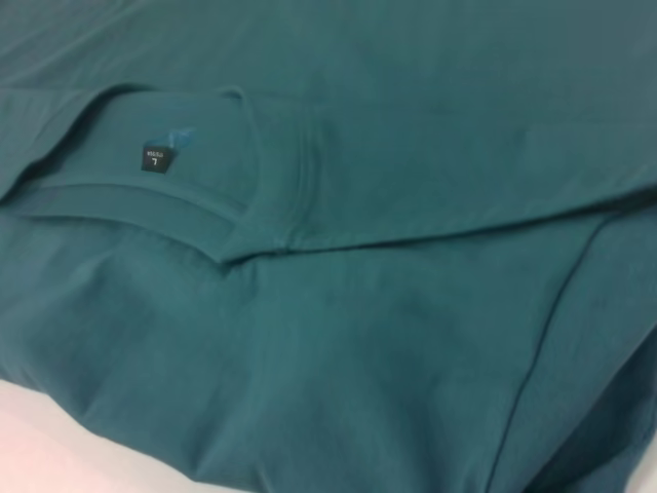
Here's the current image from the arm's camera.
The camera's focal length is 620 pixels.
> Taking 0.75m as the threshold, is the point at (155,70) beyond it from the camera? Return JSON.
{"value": false}
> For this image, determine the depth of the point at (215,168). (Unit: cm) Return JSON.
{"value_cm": 34.0}
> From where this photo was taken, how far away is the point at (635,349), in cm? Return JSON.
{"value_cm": 22.1}
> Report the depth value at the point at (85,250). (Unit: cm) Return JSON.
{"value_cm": 33.6}
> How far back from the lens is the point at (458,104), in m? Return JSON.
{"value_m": 0.308}
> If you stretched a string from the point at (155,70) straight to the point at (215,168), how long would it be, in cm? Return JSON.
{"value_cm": 11.4}
